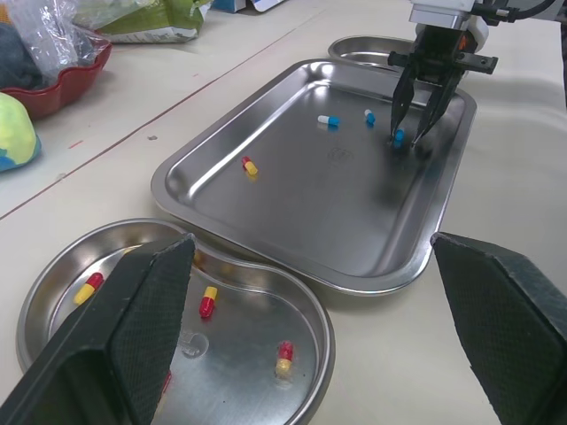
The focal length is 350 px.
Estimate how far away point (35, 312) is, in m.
0.19
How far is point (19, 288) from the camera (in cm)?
21.6
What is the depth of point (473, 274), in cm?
7.9
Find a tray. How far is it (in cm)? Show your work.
Pixel: (337, 208)
Opposite edges: (208, 129), (445, 205)
Size in pixels = sqrt((445 - 208)**2 + (205 - 129)**2) = 249 px
Physical size ~ 20.8 cm
Depth = focal length * physical size / size in pixels = 350 * 20.8 / 249 = 29.2 cm
